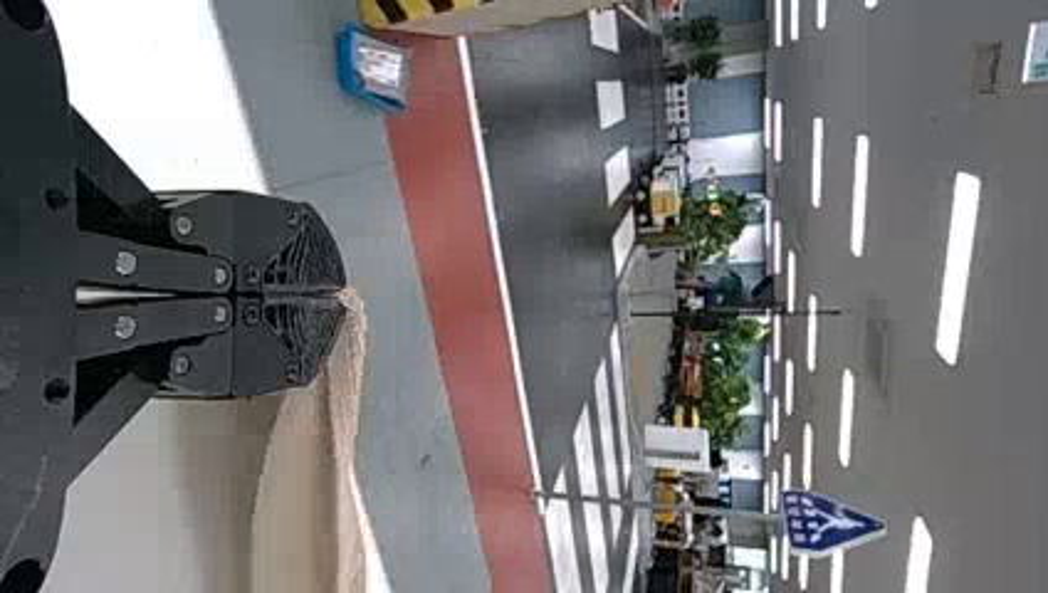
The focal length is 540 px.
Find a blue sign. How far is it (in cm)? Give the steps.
Position in the image: (826, 527)
Edge pixels: (787, 525), (883, 525)
Size in the image = 883 - 787 = 96 px
True size ≈ 50.4 cm
Depth = focal length · true size / size in the image = 540 · 50.4 / 96 = 283.5 cm
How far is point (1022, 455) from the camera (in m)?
2.833
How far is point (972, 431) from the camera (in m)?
3.340
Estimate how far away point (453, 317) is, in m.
2.574
